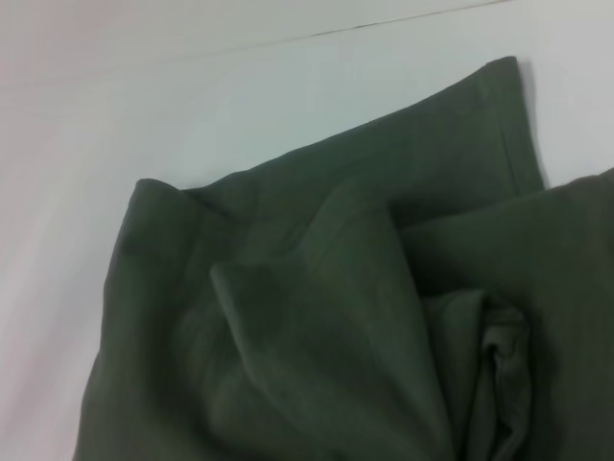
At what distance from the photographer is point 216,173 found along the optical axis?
14.48 inches

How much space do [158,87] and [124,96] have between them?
0.127ft

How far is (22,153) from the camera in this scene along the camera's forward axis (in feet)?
1.670

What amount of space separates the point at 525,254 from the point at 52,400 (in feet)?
0.925

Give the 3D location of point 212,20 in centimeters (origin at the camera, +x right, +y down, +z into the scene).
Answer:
(-7.7, -16.2, 44.9)

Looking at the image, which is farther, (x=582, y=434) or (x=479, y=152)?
(x=479, y=152)

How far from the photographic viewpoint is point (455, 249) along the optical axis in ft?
0.827

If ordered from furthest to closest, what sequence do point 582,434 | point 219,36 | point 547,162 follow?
point 219,36
point 547,162
point 582,434

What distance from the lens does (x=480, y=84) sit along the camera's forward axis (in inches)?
11.65

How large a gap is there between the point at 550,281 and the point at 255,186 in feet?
0.581

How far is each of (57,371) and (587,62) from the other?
339mm

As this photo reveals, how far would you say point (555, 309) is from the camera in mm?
225

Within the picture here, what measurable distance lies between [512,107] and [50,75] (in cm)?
44.2

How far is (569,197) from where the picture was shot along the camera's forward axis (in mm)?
237

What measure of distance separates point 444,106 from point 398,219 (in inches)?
2.61

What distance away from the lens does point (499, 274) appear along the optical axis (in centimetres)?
24.0

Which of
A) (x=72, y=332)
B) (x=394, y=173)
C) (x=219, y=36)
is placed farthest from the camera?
(x=219, y=36)

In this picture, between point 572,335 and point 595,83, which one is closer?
point 572,335

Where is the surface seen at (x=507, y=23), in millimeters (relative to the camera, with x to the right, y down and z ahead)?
(101, -109, 305)

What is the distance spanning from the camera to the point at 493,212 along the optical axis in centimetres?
24.9

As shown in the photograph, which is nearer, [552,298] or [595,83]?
[552,298]

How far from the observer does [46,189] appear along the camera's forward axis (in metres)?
0.461

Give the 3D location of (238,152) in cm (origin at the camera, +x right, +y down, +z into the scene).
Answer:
(-4.7, -5.1, 36.6)
